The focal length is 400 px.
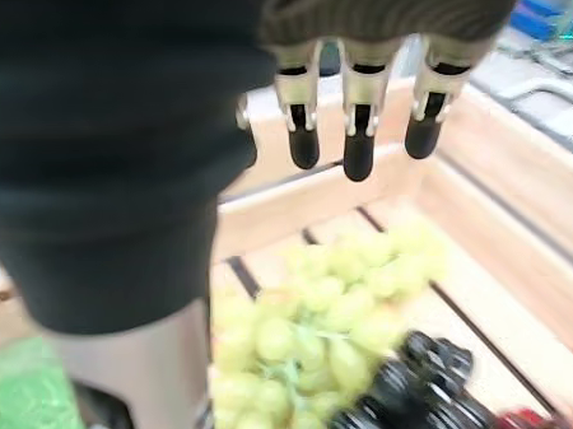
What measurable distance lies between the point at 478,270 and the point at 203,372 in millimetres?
339

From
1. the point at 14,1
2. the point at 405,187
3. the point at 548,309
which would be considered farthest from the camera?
the point at 405,187

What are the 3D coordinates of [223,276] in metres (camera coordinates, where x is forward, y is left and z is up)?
(0.334, 0.052, -0.052)

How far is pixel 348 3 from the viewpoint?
2.70 inches

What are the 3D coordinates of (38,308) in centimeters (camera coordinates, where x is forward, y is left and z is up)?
(6.5, 3.9, -1.5)

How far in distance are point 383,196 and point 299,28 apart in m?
0.363

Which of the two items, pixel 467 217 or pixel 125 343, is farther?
pixel 467 217

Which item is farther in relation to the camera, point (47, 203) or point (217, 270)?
point (217, 270)

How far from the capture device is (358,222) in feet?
1.311

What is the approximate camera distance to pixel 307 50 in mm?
116

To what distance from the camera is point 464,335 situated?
30.7 centimetres

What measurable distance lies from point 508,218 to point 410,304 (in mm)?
114

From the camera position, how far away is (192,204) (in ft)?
0.202

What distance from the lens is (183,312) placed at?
0.233 ft

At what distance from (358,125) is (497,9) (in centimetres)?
8.4

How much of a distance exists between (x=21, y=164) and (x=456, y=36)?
0.078 metres

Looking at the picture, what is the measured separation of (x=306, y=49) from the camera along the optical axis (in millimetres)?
114

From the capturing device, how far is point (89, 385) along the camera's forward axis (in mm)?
71

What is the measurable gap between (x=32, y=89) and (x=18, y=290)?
3.5cm

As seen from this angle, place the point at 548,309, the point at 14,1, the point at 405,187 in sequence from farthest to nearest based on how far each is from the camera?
1. the point at 405,187
2. the point at 548,309
3. the point at 14,1

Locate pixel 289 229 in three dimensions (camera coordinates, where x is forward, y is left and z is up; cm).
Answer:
(37.3, -0.3, -1.5)

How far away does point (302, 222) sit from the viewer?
377mm

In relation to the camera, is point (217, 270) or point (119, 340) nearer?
point (119, 340)
